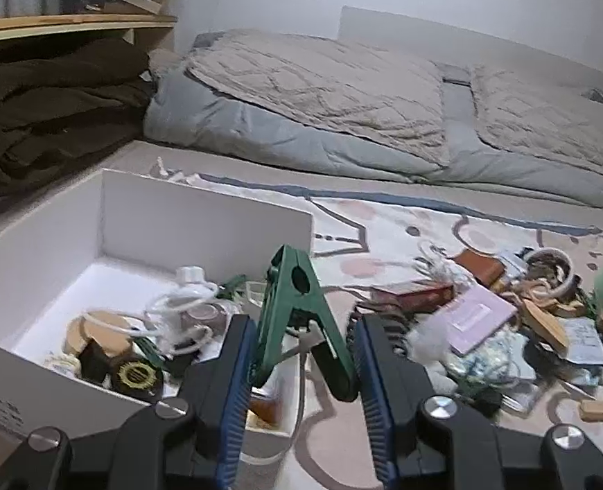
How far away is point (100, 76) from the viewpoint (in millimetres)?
738

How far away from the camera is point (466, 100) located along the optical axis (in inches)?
46.91

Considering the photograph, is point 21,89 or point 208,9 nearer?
point 21,89

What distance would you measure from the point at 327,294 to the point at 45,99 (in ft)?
1.77

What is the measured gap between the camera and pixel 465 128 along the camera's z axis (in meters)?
1.09

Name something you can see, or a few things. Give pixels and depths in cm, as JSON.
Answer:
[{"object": "white box", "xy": [29, 258], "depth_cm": 34.5}, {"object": "green spring clamp", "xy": [296, 310], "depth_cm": 11.8}]

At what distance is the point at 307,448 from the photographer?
31.4 cm

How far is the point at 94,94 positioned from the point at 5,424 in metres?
0.66

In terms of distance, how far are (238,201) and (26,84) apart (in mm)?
415

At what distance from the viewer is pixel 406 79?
3.633 feet

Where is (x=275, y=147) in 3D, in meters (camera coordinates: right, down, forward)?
(-0.060, -0.225, 0.967)

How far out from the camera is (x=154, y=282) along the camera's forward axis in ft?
1.60

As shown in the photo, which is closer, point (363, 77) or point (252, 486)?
point (252, 486)

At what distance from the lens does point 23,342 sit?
0.34 m

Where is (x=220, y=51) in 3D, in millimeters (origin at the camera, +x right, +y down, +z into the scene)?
(-213, -501, 1015)

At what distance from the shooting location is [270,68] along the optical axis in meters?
1.00

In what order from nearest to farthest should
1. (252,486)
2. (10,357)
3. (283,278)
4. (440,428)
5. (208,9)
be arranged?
(440,428), (283,278), (10,357), (252,486), (208,9)

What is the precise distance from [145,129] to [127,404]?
88.7 centimetres
